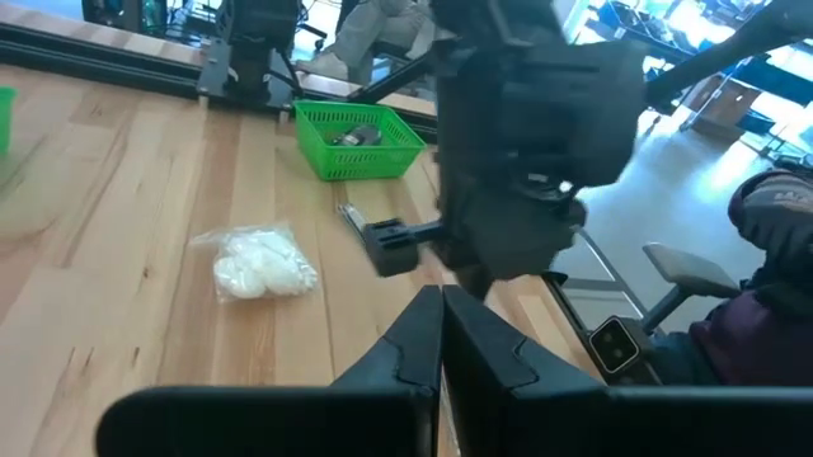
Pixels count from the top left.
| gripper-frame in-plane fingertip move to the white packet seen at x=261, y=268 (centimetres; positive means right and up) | (-13, -9) |
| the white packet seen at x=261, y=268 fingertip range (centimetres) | 27 |
